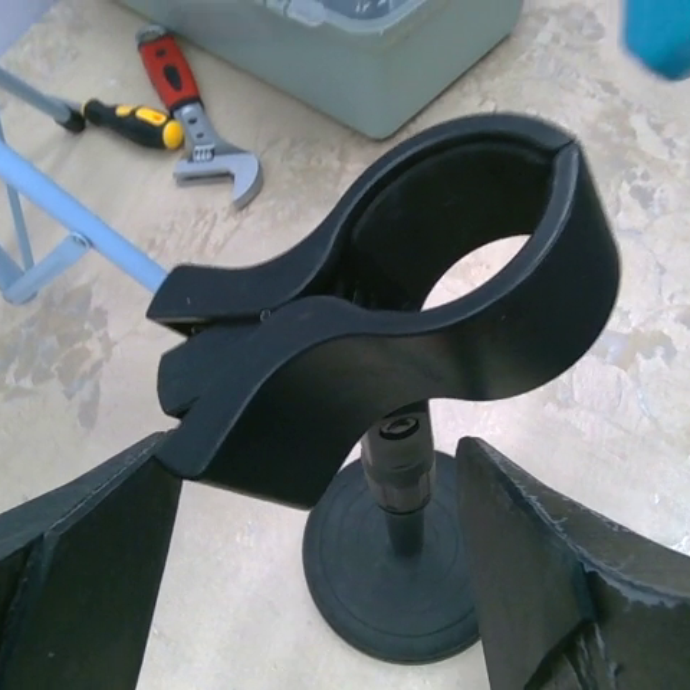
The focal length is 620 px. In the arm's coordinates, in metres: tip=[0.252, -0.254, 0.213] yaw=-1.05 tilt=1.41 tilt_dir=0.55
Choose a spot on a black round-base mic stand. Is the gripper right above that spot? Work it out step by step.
Black round-base mic stand: pixel (384, 567)
Spot straight below the gripper: (317, 450)
Offset right in the image ≈ -0.003 m
Offset up in the image ≈ 0.015 m (measured parallel to the ground, though from here the point appears below the landing spot)
Image right, in the arm's axes = (cos(yaw), sin(yaw)) = (cos(-1.05), sin(-1.05)) = (0.498, -0.867)
Image up, in the arm's axes = (-sin(yaw), cos(yaw)) = (0.867, 0.498)
Move = offset right · image right + offset up · image up = -0.003 · (0.498, -0.867) + 0.015 · (0.867, 0.498) = (0.012, 0.010) m
Target = tip + move = (0.252, -0.254) + (0.012, 0.010) = (0.264, -0.244) m
Distance to move = √(0.012² + 0.010²) = 0.016 m
Lined up (within 0.02 m)? 0.016 < 0.02, so yes
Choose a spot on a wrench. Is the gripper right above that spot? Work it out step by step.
Wrench: pixel (216, 161)
Spot straight below the gripper: (317, 450)
Offset right in the image ≈ -0.121 m
Offset up in the image ≈ 0.312 m
Image right, in the arm's axes = (cos(yaw), sin(yaw)) = (cos(-1.05), sin(-1.05)) = (0.498, -0.867)
Image up, in the arm's axes = (-sin(yaw), cos(yaw)) = (0.867, 0.498)
Move = offset right · image right + offset up · image up = -0.121 · (0.498, -0.867) + 0.312 · (0.867, 0.498) = (0.210, 0.260) m
Target = tip + move = (0.252, -0.254) + (0.210, 0.260) = (0.462, 0.006) m
Distance to move = √(0.210² + 0.260²) = 0.334 m
Lined up (within 0.02 m)? 0.334 ≥ 0.02, so no
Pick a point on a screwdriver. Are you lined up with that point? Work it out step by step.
Screwdriver: pixel (140, 122)
Spot straight below the gripper: (317, 450)
Offset right in the image ≈ -0.183 m
Offset up in the image ≈ 0.352 m
Image right, in the arm's axes = (cos(yaw), sin(yaw)) = (cos(-1.05), sin(-1.05)) = (0.498, -0.867)
Image up, in the arm's axes = (-sin(yaw), cos(yaw)) = (0.867, 0.498)
Move = offset right · image right + offset up · image up = -0.183 · (0.498, -0.867) + 0.352 · (0.867, 0.498) = (0.214, 0.334) m
Target = tip + move = (0.252, -0.254) + (0.214, 0.334) = (0.466, 0.080) m
Distance to move = √(0.214² + 0.334²) = 0.397 m
Lined up (within 0.02 m)? 0.397 ≥ 0.02, so no
